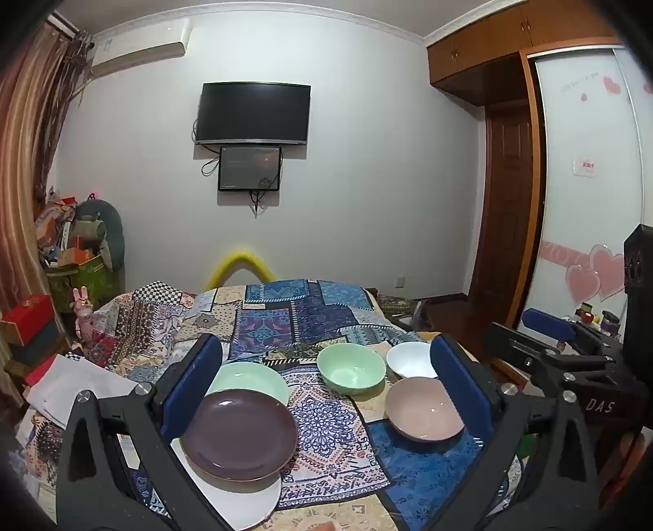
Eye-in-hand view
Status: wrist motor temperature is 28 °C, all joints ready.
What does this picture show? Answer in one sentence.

Several bowls and plates sit on a patchwork-patterned cloth in a room with a wall-mounted screen, curtains and a wardrobe, with black gripper parts in the foreground.

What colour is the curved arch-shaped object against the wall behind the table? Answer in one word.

Yellow

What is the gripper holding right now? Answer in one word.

Nothing

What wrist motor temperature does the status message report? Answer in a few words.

28 °C

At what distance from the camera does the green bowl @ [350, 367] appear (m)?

0.53

